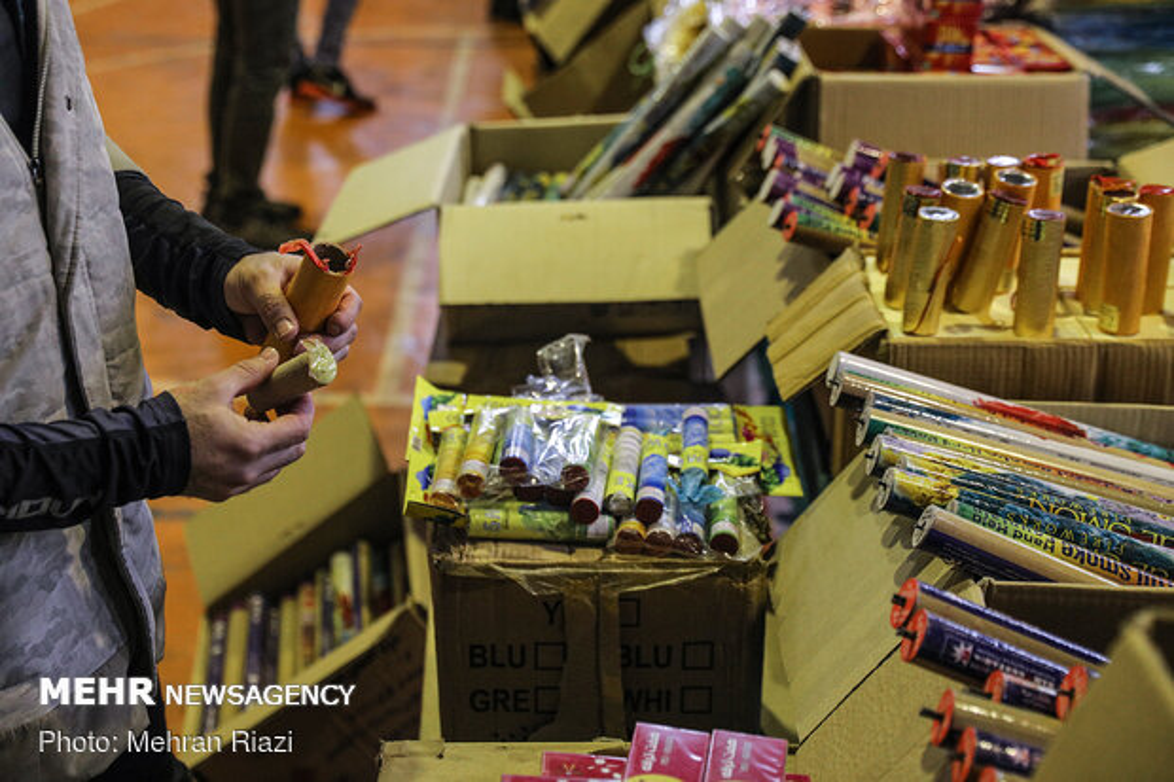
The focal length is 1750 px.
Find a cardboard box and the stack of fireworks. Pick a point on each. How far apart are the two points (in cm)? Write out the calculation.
Cardboard box: at (533, 235), depth ≈ 274.6 cm
Stack of fireworks: at (603, 474), depth ≈ 199.7 cm
Gap in the image plane ≈ 35.4 cm
Depth gap = 274.6 − 199.7 = 74.9 cm
Straight-line distance = √(gap in the image plane² + depth gap²) = √(35.4² + 74.9²) = 82.8 cm
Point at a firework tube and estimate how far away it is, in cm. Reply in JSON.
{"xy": [989, 623], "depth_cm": 153.1}
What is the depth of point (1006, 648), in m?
1.499
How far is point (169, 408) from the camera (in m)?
1.601
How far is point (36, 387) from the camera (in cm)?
159.8
